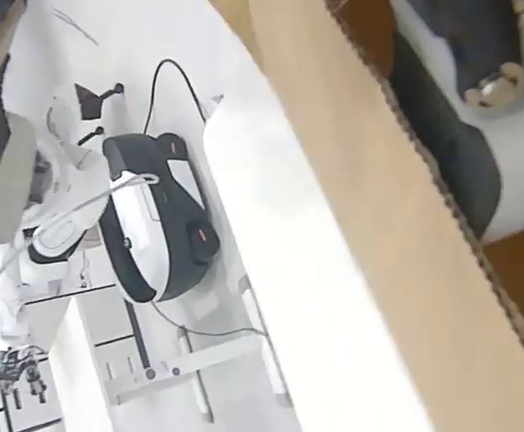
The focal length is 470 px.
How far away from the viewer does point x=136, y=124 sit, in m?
2.45 meters
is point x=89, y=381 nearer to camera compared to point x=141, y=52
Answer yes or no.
Yes
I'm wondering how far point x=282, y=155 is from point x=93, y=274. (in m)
2.92 meters
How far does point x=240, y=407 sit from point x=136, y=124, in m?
1.51 meters
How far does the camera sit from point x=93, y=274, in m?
3.14 meters
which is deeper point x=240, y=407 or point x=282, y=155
Point x=240, y=407
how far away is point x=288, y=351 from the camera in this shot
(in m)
0.55 meters
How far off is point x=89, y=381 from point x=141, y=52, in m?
1.59 meters
